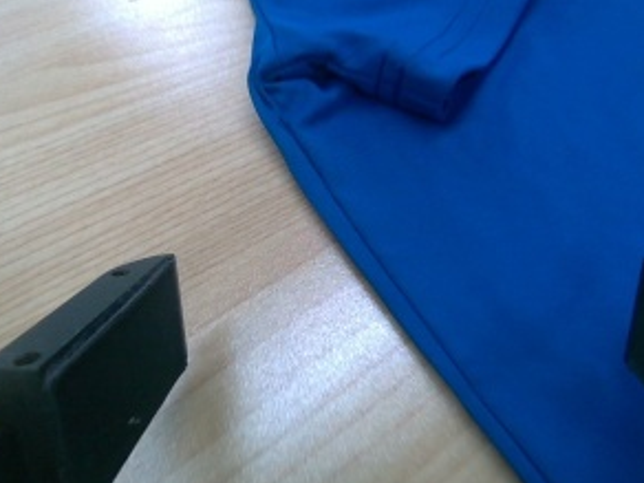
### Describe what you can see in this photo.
A blue garment with a folded part near the top lies on a light wood-grain surface, with dark gripper fingers showing at the left and right edges.

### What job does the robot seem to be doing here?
It seems to be folding a piece of clothing on a table.

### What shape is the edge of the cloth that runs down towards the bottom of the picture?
It is a mostly straight, slanting line.

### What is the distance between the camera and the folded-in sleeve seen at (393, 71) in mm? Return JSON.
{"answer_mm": 133}

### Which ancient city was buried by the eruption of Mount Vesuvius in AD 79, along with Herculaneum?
The Roman city of Pompeii was buried by that eruption.

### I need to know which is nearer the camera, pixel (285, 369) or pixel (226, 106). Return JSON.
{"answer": "pixel (285, 369)"}

